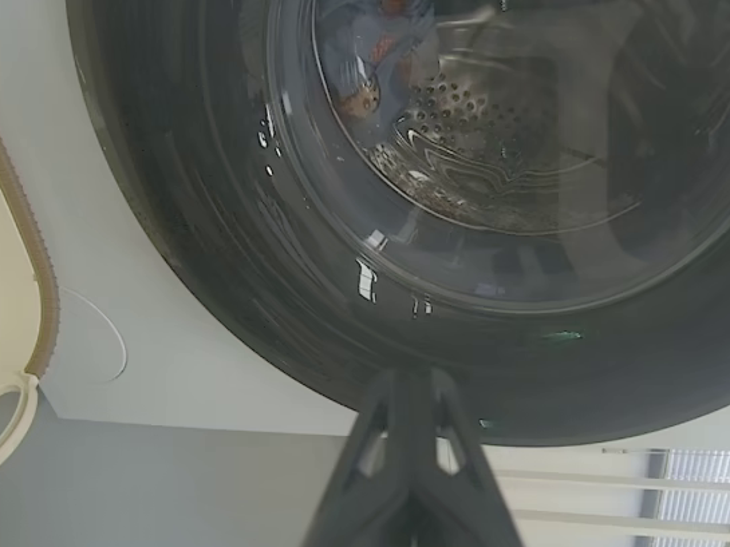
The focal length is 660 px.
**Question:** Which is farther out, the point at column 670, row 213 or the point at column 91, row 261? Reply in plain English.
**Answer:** The point at column 91, row 261 lies farther out.

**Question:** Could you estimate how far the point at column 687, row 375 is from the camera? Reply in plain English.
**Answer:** 388 millimeters, roughly.

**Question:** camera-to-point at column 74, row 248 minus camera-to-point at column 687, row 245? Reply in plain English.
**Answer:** Something like 108 millimeters.

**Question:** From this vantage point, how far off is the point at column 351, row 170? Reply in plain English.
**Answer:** Approximately 442 millimeters.

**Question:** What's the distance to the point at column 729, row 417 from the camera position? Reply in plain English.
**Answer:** 447 millimeters.

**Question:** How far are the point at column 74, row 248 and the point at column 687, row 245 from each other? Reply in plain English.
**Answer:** approx 420 millimeters

